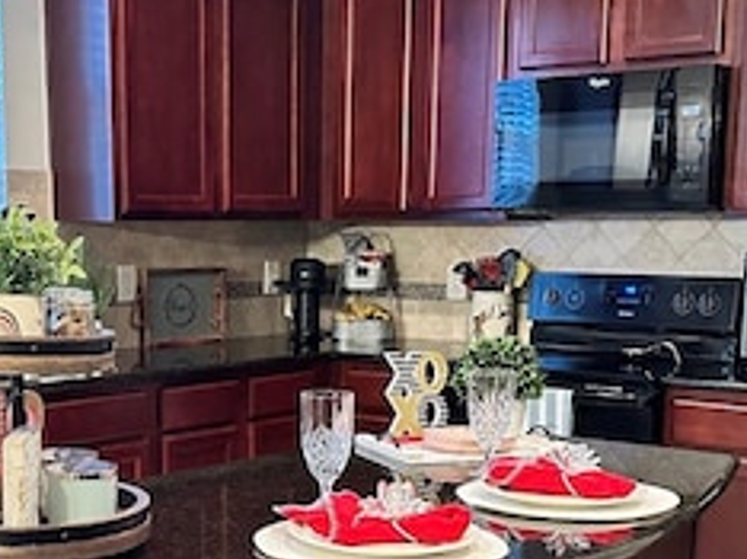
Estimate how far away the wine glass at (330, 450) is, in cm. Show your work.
Edge pixels: (325, 388), (325, 498)
True size: about 17.8 cm
Apparent size = 498 - 388 = 110 px
Focal length: about 1390 px
Distance = focal length * true size / apparent size = 1390 * 17.8 / 110 = 224.9 cm
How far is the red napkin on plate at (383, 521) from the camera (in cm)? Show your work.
Edge pixels: (277, 515), (471, 515)
True size: about 28.5 cm
Apparent size = 471 - 277 = 194 px
Distance = focal length * true size / apparent size = 1390 * 28.5 / 194 = 204.2 cm
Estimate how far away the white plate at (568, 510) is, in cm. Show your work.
Edge pixels: (459, 499), (679, 503)
True size: about 36.9 cm
Apparent size = sqrt((679 - 459)^2 + (503 - 499)^2) = 220 px
Distance = focal length * true size / apparent size = 1390 * 36.9 / 220 = 233.1 cm
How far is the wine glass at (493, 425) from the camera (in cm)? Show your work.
Edge pixels: (474, 367), (484, 471)
True size: about 18.9 cm
Apparent size = sqrt((484 - 474)^2 + (471 - 367)^2) = 104 px
Distance = focal length * true size / apparent size = 1390 * 18.9 / 104 = 252.6 cm
